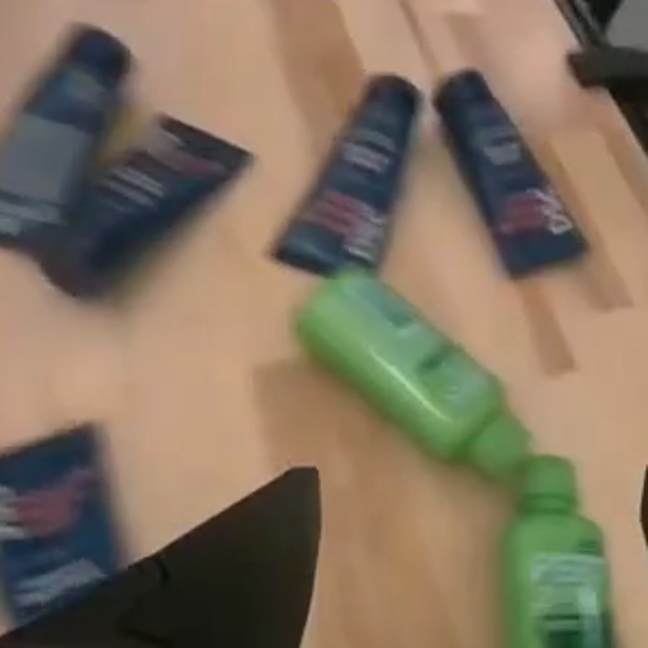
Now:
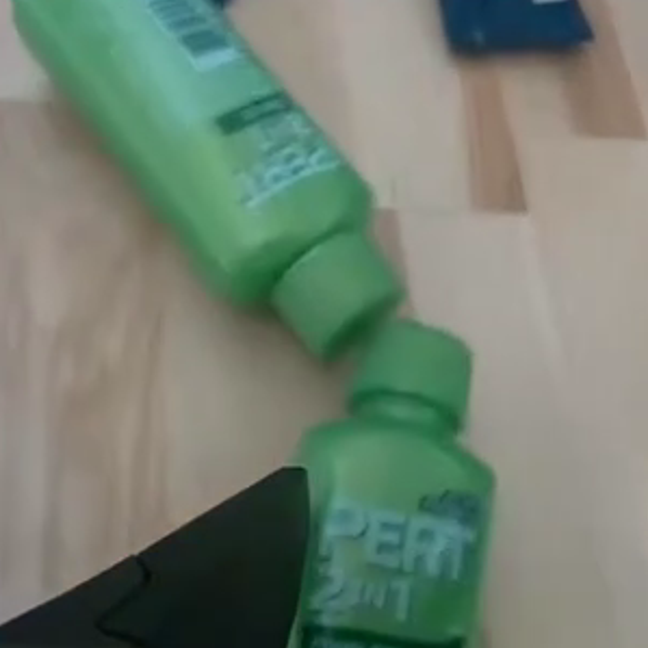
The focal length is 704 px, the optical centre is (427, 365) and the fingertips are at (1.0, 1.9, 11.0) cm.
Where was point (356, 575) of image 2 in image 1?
[553, 589]
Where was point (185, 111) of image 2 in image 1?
[402, 363]
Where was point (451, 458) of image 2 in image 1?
[578, 522]
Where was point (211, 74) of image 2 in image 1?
[409, 338]
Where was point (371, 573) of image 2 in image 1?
[560, 587]
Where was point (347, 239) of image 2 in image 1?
[502, 419]
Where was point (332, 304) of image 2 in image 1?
[506, 457]
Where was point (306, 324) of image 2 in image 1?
[488, 467]
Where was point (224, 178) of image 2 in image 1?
[431, 398]
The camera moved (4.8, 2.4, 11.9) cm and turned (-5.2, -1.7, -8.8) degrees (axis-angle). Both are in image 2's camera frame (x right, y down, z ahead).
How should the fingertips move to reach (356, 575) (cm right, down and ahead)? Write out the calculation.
Match in image 1: (553, 589)
Lens distortion: small
Corrected for the turn = (553, 589) rotated by (5.2, 1.7, 8.8) degrees = (541, 539)
Parallax in x = 541 - 356 = 185 px
Pixels from centre = 541 - 427 = 114 px
Depth = (focal length · move right - pixels from centre · move ahead) / parallax = (704 · 4.8 - 114 · 11.9) / 185 = (3379.2 - 1356.6) / 185 = 2022.6 / 185 = 10.9 cm
Right of the camera = (x - centre x) · depth / focal length = (356 - 427) · 10.9 / 704 = -1.1 cm
Down from the camera = (y - centre y) · depth / focal length = (575 - 365) · 10.9 / 704 = 3.3 cm
Offset = (right, down, depth) - fingertips = (-1.1, 3.3, 10.9) - (1.0, 1.9, 11.0) = (-2.1, 1.4, -0.1) cm
Between the fingers? maybe
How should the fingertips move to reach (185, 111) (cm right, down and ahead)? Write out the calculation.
Match in image 1: (402, 363)
Lens distortion: small
Corrected for the turn = (402, 363) rotated by (5.2, 1.7, 8.8) degrees = (428, 297)
Parallax in x = 428 - 185 = 243 px
Pixels from centre = 428 - 427 = 1 px
Depth = (focal length · move right - pixels from centre · move ahead) / parallax = (704 · 4.8 - 1 · 11.9) / 243 = (3379.2 - 11.9) / 243 = 3367.3 / 243 = 13.9 cm
Right of the camera = (x - centre x) · depth / focal length = (185 - 427) · 13.9 / 704 = -4.8 cm
Down from the camera = (y - centre y) · depth / focal length = (111 - 365) · 13.9 / 704 = -5.0 cm
Offset = (right, down, depth) - fingertips = (-4.8, -5.0, 13.9) - (1.0, 1.9, 11.0) = (-5.8, -6.9, 2.9) cm
Between the fingers? no
